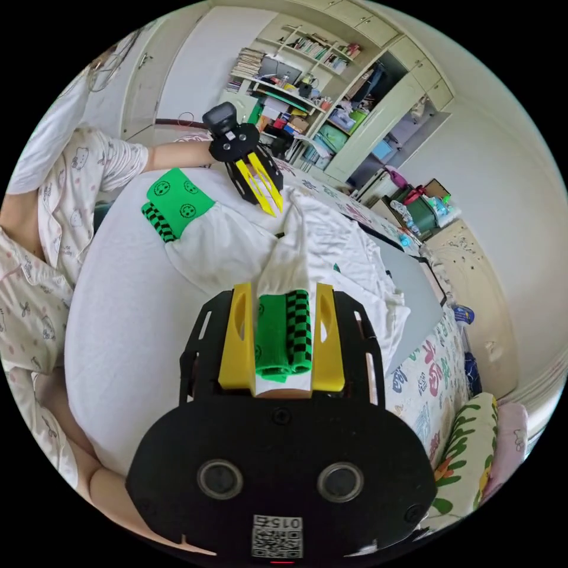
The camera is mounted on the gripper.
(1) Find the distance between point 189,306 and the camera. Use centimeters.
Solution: around 22.9 centimeters
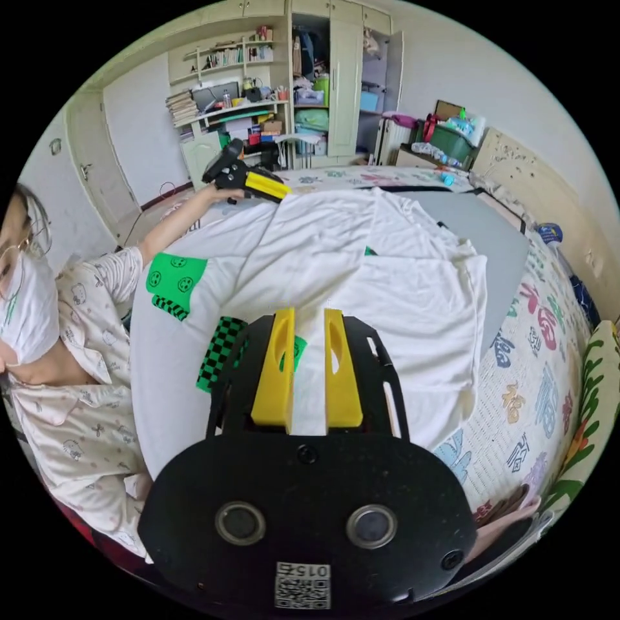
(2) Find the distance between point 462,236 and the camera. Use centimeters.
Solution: around 47.7 centimeters
